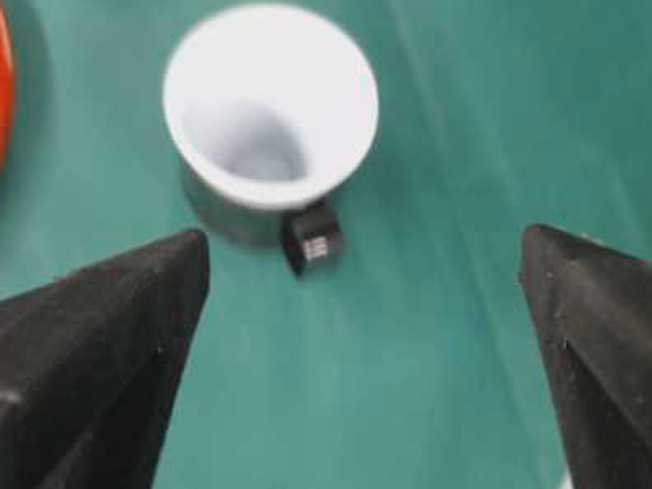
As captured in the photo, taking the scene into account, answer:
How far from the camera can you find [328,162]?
0.42m

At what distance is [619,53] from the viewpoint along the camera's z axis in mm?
529

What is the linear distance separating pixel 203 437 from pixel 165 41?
186mm

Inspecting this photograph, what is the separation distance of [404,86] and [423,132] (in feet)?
0.08

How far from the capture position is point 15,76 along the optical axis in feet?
1.59

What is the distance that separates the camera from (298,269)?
17.05 inches

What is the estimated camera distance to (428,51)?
0.52m

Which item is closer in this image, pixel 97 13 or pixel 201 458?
pixel 201 458

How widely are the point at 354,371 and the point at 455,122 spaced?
131mm

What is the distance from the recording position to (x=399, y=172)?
0.49 metres

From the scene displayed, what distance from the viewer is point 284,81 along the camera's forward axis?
44.6cm

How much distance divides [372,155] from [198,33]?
0.386ft

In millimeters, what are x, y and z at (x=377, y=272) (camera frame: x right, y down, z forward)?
(23, 12, 474)

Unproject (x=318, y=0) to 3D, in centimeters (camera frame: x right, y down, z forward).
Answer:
(-0.4, -11.9, 52.0)

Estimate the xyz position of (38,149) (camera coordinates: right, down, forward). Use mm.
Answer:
(-127, -42, 477)

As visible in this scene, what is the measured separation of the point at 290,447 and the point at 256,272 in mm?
77

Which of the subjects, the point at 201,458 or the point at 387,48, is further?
the point at 387,48

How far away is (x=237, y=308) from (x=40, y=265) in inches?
3.34

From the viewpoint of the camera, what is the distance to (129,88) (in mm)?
492

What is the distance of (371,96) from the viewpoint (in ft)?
1.34
